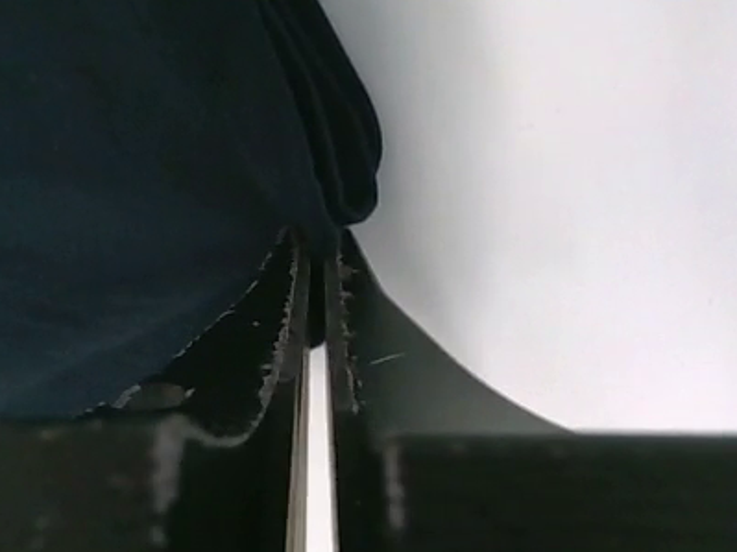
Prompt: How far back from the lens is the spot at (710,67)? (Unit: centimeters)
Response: The camera is 13.0 cm from the spot at (710,67).

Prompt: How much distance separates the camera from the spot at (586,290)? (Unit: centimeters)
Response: It's roughly 14.8 cm from the lens.

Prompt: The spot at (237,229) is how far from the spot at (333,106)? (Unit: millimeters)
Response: Around 34 mm.

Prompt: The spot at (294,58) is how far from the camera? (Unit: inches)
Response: 5.5 in.

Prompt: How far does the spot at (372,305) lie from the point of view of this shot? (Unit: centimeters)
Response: It's about 10.5 cm away.

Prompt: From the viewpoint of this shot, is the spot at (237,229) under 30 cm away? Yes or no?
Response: yes

